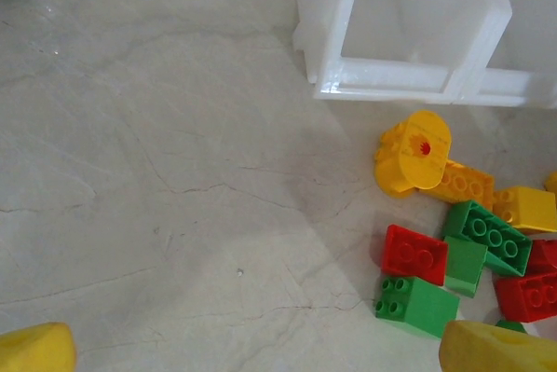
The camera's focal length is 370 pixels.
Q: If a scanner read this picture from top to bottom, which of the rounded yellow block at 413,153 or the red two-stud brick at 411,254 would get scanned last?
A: the red two-stud brick
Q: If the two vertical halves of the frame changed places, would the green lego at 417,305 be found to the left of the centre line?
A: yes
